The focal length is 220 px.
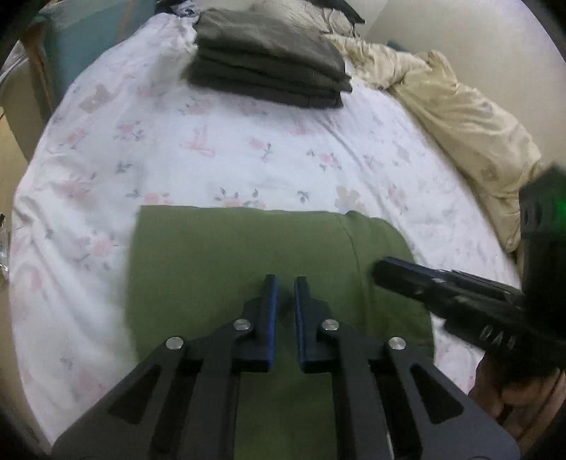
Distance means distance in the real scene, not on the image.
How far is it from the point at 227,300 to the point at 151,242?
6.8 centimetres

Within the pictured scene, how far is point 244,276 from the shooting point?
139 millimetres

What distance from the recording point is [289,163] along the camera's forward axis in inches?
10.93

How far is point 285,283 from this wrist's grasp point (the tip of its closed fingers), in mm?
13

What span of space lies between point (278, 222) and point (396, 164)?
1.066ft

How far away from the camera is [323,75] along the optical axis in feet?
1.022

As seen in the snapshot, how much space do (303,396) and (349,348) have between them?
8.4 cm

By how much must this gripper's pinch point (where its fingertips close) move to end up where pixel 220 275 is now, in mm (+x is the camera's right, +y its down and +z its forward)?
(-41, -4, 4)

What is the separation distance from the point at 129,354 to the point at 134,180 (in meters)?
0.165

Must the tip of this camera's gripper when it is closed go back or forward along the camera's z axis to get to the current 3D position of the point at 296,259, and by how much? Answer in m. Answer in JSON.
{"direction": "forward", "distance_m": 0.023}

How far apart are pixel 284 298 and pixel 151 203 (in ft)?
0.498

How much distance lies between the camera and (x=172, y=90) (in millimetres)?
261

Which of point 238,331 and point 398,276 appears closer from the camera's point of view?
point 238,331

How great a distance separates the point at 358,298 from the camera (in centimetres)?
15.0

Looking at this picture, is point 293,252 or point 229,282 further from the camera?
point 293,252

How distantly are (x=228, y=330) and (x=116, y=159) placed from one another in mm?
232

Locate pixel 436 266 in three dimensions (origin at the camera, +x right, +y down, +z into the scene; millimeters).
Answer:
(241, 62, 279)

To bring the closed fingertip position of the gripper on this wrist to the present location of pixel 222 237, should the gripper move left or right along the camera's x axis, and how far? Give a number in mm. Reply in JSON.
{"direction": "left", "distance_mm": 42}

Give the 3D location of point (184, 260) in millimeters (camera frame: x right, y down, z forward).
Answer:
(-66, 22, 133)

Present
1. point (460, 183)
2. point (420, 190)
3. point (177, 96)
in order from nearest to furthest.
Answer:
point (177, 96)
point (420, 190)
point (460, 183)

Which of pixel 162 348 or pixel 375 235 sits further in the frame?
pixel 375 235

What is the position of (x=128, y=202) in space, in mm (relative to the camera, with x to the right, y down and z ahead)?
(-150, -24, 171)

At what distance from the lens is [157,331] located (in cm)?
10.8

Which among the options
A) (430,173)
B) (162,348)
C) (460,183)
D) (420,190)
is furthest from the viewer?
(460,183)

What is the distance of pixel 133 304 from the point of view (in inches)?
4.37

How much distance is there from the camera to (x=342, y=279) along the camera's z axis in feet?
0.507

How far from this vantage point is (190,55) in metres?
0.320
